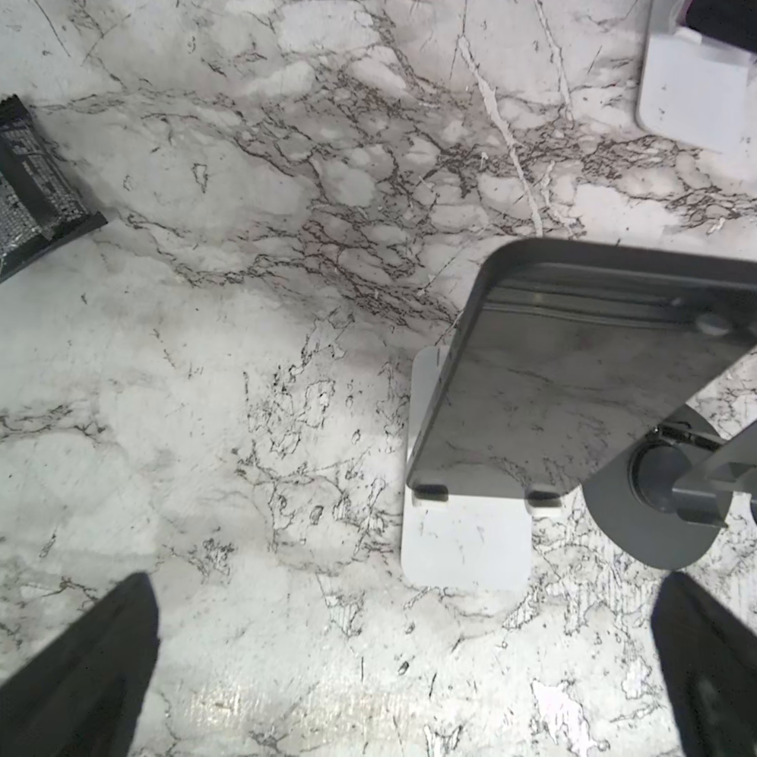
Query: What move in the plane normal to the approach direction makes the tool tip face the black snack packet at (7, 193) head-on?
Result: 0.187 m to the left, 0.026 m up
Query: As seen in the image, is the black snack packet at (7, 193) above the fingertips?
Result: yes
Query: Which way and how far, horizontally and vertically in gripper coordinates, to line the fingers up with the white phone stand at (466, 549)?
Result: 0.033 m to the right, 0.124 m down
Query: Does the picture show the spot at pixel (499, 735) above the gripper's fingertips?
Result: no
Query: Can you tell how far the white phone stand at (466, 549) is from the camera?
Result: 0.253 m
